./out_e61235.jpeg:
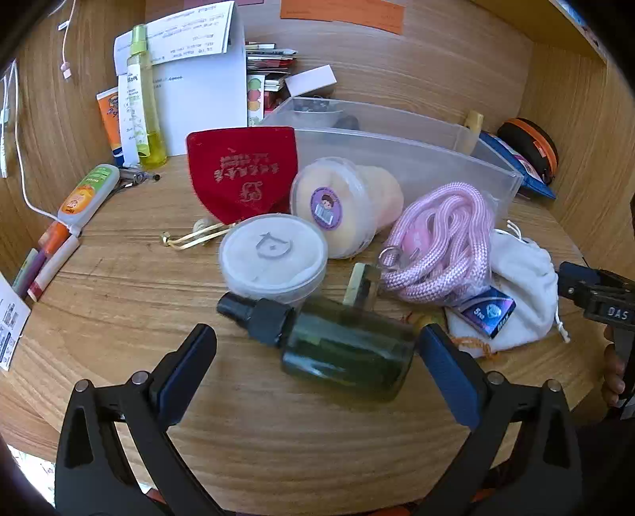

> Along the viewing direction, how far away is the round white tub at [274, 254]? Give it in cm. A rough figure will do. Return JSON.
{"value_cm": 14}
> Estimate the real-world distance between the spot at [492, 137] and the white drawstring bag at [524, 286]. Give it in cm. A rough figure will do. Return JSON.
{"value_cm": 40}
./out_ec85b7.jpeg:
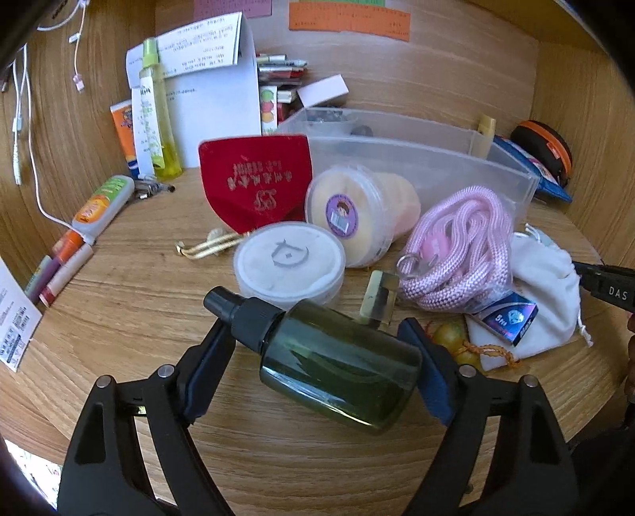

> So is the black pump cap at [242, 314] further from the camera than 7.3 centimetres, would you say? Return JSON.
{"value": true}
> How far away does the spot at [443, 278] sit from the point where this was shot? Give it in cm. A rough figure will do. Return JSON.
{"value_cm": 12}
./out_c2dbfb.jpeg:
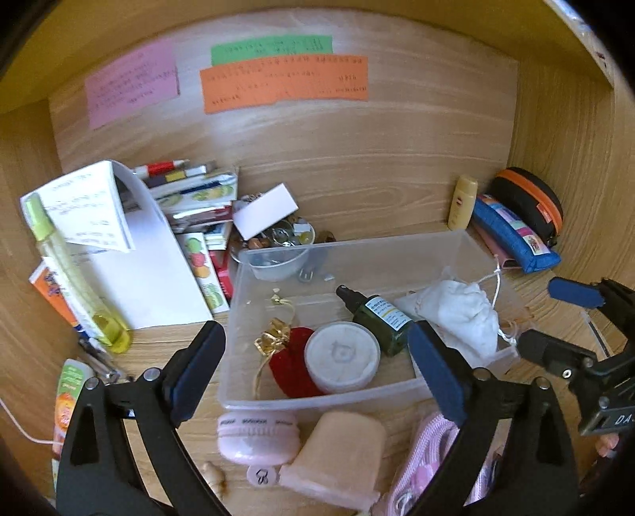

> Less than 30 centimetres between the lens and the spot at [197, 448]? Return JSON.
{"value": true}
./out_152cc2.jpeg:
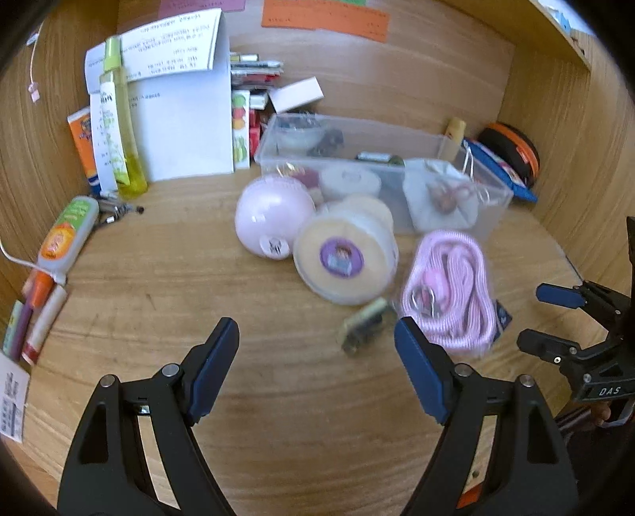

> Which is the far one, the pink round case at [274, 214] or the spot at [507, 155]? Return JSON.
{"value": "spot at [507, 155]"}
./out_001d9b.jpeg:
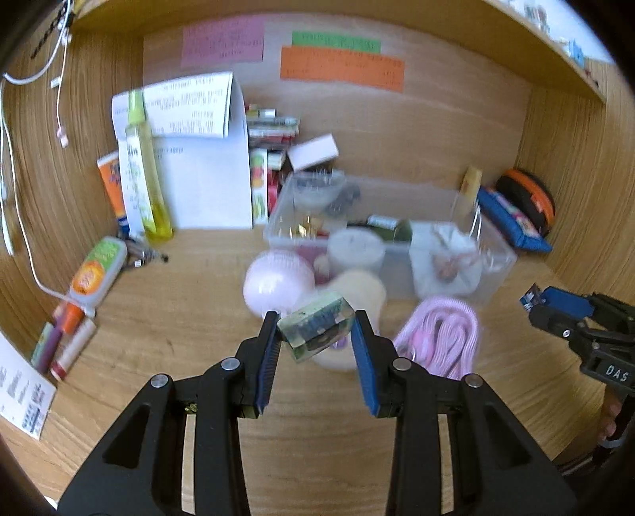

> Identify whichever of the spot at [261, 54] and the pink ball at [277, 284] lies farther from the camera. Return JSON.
{"value": "spot at [261, 54]"}
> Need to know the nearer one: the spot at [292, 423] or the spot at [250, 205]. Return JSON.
{"value": "spot at [292, 423]"}
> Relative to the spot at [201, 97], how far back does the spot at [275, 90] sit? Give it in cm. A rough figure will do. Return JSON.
{"value_cm": 13}
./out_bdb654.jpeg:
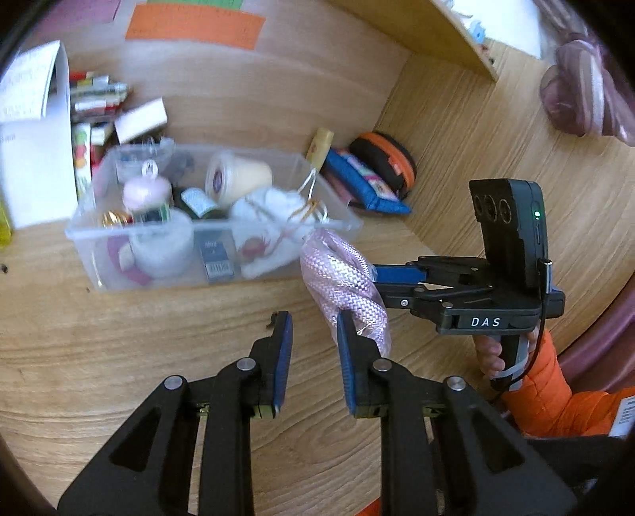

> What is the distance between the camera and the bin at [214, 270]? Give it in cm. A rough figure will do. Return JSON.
{"value_cm": 20}
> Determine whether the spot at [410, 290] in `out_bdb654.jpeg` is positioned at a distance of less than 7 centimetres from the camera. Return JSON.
{"value": false}
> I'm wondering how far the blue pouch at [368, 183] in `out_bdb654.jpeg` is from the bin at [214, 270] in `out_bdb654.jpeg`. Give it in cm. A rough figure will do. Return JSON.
{"value_cm": 29}
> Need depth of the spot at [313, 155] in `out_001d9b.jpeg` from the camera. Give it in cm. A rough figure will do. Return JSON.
{"value_cm": 33}
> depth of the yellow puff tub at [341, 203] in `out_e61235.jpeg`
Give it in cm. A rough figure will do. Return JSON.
{"value_cm": 14}
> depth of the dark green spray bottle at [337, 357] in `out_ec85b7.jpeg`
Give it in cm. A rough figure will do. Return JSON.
{"value_cm": 8}
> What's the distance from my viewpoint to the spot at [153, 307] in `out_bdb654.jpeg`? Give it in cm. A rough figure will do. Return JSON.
{"value_cm": 17}
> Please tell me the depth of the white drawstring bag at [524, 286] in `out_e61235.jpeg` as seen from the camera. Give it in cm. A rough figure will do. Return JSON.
{"value_cm": 11}
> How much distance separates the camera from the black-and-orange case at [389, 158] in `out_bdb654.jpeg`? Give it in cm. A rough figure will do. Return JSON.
{"value_cm": 40}
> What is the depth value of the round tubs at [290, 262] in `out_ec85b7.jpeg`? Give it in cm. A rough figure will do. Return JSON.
{"value_cm": 13}
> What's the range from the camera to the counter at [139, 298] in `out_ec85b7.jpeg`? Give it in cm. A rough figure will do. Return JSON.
{"value_cm": 14}
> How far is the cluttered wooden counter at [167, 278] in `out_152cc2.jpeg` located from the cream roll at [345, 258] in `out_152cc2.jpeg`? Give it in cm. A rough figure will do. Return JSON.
{"value_cm": 14}
